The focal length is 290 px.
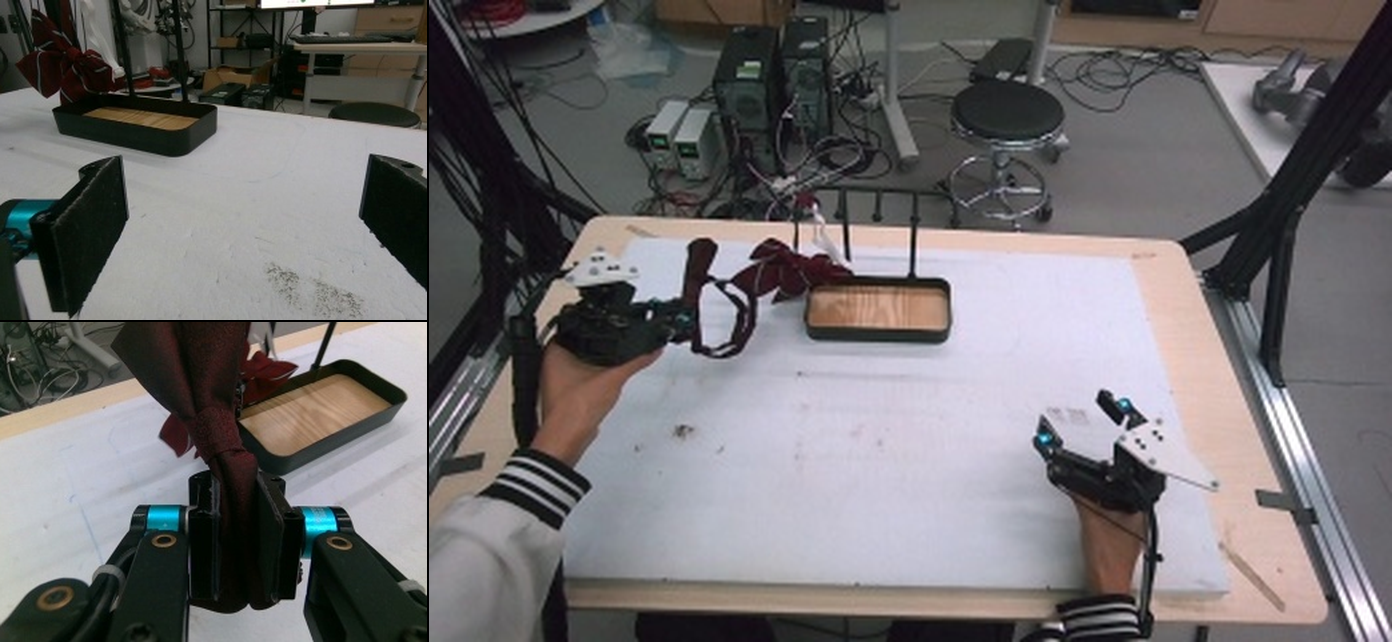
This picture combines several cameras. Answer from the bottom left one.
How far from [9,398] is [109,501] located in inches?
51.08

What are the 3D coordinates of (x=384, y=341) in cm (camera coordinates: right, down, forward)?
(27.8, -22.9, 47.2)

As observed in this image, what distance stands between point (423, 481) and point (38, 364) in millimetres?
1613

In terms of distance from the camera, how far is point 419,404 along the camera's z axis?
0.373 metres

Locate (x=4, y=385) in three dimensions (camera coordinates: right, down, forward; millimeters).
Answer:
(-881, -408, 1183)

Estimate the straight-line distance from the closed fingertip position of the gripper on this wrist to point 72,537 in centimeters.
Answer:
18.4

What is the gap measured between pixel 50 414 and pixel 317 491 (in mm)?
331

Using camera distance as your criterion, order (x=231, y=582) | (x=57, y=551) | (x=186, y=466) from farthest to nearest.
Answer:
1. (x=186, y=466)
2. (x=57, y=551)
3. (x=231, y=582)

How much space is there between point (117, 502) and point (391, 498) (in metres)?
0.259

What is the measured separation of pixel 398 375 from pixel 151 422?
35.0 cm

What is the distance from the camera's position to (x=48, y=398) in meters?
1.332

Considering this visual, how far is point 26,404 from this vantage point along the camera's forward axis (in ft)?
4.184

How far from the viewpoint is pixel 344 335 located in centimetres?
47.6

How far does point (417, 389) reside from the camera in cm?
39.3

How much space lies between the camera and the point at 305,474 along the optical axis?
0.962ft

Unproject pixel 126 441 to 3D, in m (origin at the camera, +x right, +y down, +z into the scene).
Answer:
(-0.095, -0.044, 0.310)

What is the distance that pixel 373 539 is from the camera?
251 millimetres

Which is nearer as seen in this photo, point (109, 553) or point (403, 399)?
point (109, 553)

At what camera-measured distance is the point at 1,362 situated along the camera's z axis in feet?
3.835

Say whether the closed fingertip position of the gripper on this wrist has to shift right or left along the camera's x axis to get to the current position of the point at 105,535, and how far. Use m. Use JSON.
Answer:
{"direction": "left", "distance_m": 0.099}

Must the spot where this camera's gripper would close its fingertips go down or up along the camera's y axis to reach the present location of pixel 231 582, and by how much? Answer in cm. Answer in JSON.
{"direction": "down", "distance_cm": 2.7}

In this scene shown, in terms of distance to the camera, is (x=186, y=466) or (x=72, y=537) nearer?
(x=72, y=537)

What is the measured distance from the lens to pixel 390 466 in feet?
1.001

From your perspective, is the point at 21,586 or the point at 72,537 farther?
the point at 72,537

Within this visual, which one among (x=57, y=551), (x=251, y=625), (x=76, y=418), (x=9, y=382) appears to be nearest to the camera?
(x=251, y=625)

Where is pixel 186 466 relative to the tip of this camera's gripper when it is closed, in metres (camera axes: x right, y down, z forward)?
(-0.035, -0.022, 0.179)

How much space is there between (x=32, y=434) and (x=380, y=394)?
412 millimetres
